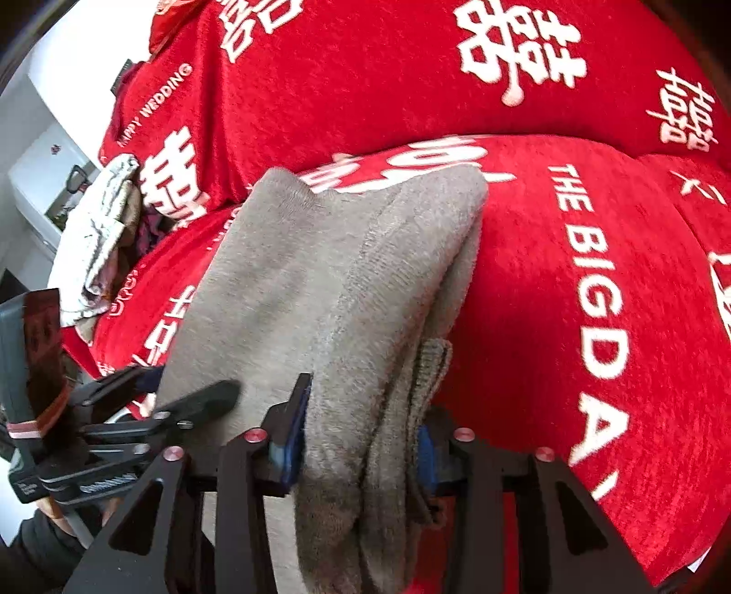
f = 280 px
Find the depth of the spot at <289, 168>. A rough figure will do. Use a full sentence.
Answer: Looking through the camera, the spot at <289, 168> is about 50 cm away.
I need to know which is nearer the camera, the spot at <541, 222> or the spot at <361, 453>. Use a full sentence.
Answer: The nearer to the camera, of the spot at <541, 222> and the spot at <361, 453>, is the spot at <361, 453>.
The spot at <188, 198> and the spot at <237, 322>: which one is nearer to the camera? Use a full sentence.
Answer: In this photo, of the spot at <188, 198> and the spot at <237, 322>, the one closer to the camera is the spot at <237, 322>.
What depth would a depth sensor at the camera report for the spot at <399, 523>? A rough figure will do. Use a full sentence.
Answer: The distance between the lens and the spot at <399, 523> is 8 cm.
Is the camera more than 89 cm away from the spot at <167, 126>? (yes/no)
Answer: No
